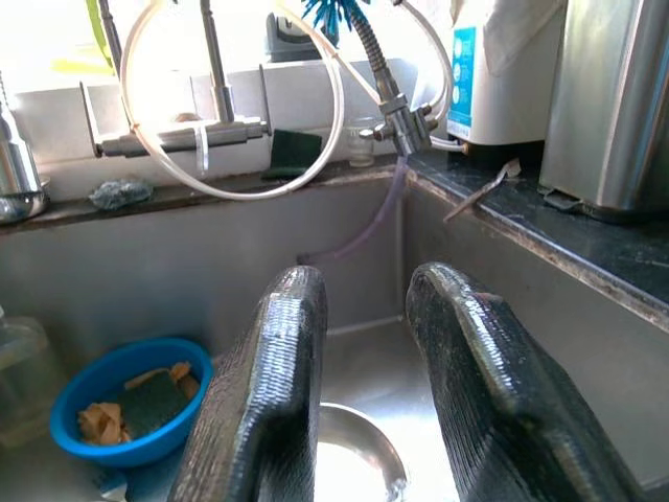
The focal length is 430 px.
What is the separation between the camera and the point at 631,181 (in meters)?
0.312

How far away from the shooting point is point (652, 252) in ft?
0.913

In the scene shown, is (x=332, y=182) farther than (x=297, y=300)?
Yes

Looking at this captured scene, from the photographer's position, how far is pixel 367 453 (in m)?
0.399

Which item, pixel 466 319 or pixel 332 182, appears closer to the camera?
pixel 466 319

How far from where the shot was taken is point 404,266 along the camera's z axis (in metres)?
0.563

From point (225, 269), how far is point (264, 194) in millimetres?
113

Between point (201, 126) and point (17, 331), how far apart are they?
0.292m

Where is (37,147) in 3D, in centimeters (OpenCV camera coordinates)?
(-34.2, -11.5, 46.6)

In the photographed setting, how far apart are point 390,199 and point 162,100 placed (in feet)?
0.962

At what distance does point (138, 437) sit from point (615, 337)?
43.9cm

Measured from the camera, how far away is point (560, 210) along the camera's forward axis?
0.352 meters

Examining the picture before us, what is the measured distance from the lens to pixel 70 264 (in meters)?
0.464

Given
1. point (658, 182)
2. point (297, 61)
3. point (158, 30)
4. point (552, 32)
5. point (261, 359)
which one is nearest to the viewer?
point (261, 359)

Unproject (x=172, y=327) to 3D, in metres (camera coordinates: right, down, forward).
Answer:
(-0.212, 0.101, 0.529)

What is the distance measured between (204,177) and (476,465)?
50.6cm

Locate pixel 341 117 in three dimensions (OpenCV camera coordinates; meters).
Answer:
(0.004, -0.163, 0.512)

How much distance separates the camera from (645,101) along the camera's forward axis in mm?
293

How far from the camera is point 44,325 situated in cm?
47.9

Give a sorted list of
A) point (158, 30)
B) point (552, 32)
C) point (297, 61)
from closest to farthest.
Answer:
1. point (552, 32)
2. point (158, 30)
3. point (297, 61)

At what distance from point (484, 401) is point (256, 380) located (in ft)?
0.110

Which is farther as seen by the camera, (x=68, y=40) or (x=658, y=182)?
(x=68, y=40)

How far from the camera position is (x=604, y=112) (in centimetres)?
31.1
